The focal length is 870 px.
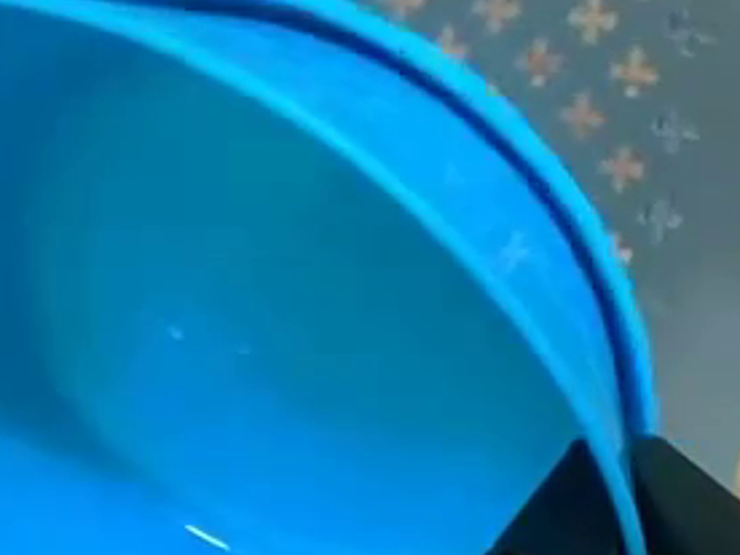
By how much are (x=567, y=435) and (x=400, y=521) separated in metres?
0.036

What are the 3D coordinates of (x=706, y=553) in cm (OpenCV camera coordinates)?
(2.8, 2.3, 6.8)

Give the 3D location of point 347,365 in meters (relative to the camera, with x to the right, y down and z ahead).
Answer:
(-0.003, 0.014, 0.139)

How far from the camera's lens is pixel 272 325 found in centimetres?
14.0

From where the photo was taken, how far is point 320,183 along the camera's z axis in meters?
0.124

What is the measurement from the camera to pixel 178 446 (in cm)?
15.3

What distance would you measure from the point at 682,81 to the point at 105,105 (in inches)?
3.46

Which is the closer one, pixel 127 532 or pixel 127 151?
pixel 127 151

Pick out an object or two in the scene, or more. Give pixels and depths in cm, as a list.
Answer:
- blue bowl [154, 349]: 14.7 cm

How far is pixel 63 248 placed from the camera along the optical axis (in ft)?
0.465

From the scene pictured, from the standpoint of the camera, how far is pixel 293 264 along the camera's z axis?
0.439 ft

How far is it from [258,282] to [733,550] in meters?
0.086

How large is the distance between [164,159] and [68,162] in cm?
1.4

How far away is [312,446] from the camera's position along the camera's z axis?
5.77 inches

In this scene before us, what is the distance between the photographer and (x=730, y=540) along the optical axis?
70 millimetres

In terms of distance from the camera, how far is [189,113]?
4.86 inches

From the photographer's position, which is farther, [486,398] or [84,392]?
[84,392]

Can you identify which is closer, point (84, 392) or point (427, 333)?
point (427, 333)
